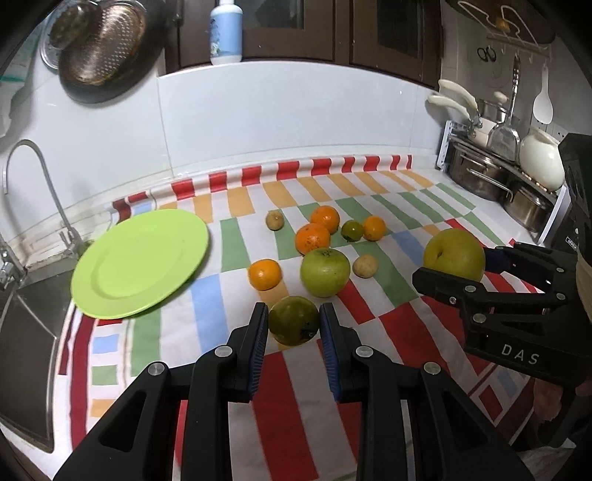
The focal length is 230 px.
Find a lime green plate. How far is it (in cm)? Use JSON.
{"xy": [139, 261], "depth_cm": 25.8}
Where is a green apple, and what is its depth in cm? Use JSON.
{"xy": [325, 272], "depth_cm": 20.7}
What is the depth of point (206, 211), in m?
0.360
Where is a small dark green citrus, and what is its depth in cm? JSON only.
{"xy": [293, 320], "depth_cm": 11.0}
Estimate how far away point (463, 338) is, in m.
0.178
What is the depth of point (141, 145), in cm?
31.7
